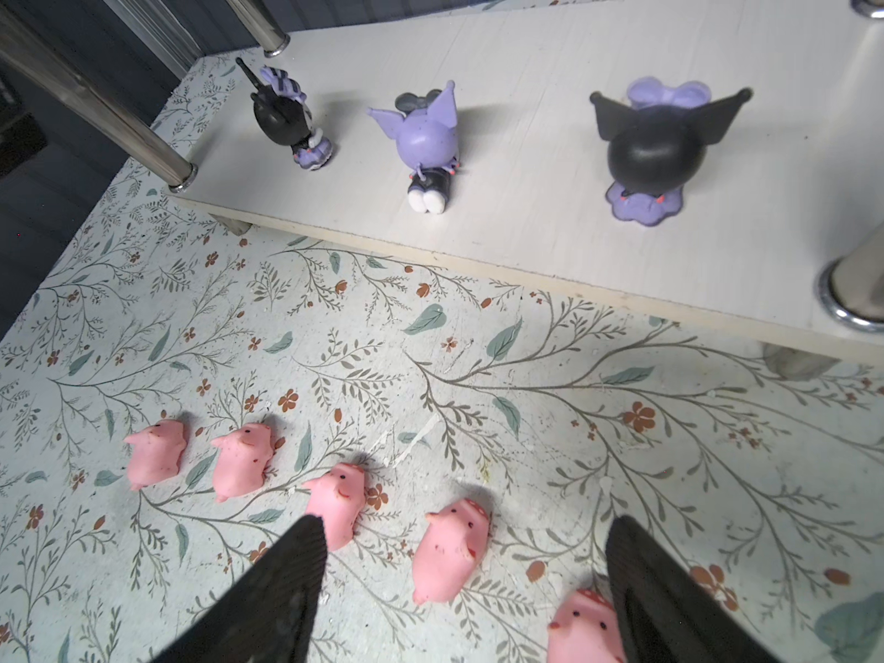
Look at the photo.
| gap fingertips the lavender-headed figurine at x=421, y=127 (centimeters) | 18.4 |
| TCP advance needed to reach the gripped pink pig at x=244, y=459 (centimeters) | 12.3 |
| the gripped pink pig at x=244, y=459 horizontal side vs hand | left |
| forward distance from the gripper tips along the approach axis to the lavender toy at x=660, y=132 (centimeters) | 9.3 |
| gripper-frame in-plane end effector move to the small pink plastic pig at x=450, y=548 (centimeters; count left and up as positive) | 0.6, -9.2 |
| the lavender toy at x=660, y=132 L/R of the gripper | right |
| the small pink plastic pig at x=450, y=548 forward separation from the jaw tips along the approach axis (centimeters) | 5.8 |
